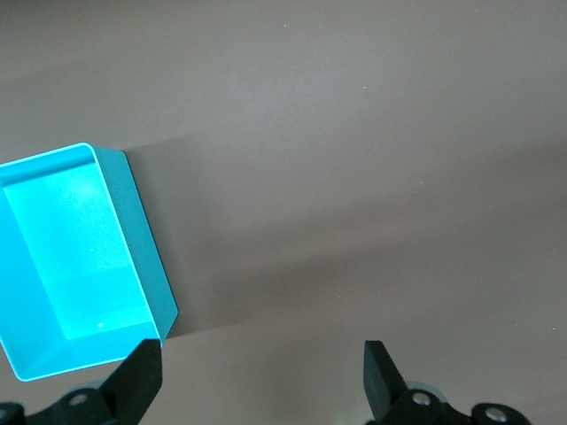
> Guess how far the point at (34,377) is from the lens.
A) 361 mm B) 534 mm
B) 534 mm
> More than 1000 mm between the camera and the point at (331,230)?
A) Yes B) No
B) No
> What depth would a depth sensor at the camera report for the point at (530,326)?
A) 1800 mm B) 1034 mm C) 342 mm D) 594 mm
D) 594 mm
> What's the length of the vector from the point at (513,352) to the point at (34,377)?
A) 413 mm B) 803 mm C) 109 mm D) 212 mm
B) 803 mm
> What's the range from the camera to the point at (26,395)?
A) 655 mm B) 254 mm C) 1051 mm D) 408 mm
A) 655 mm
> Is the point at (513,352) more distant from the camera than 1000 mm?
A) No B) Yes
A) No
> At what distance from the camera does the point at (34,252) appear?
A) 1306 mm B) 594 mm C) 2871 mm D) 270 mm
B) 594 mm
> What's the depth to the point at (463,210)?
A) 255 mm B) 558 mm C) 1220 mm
B) 558 mm
